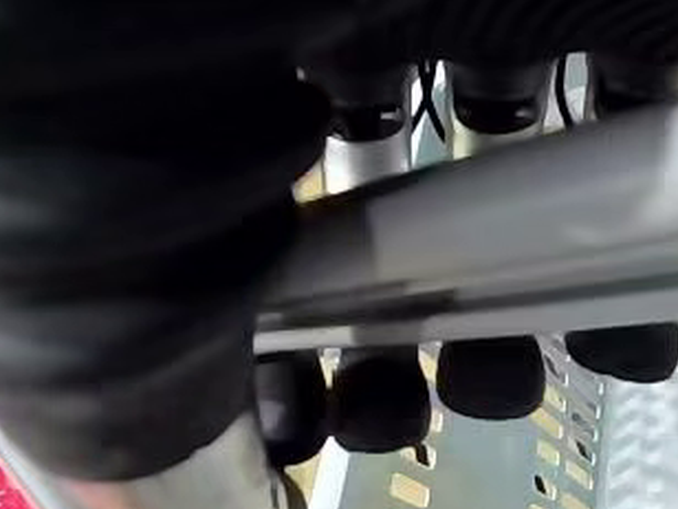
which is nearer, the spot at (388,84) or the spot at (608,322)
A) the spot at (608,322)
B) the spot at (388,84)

A) the spot at (608,322)

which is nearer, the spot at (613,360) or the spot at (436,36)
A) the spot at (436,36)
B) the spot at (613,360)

A) the spot at (436,36)

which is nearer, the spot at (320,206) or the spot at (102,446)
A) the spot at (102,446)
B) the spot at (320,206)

A) the spot at (102,446)

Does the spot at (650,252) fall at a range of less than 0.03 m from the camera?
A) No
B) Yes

A) No

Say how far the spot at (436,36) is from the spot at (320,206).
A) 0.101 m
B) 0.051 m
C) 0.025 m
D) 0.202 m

C) 0.025 m

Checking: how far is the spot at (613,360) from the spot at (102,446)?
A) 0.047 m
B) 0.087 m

B) 0.087 m

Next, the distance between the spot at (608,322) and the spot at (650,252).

0.015 m

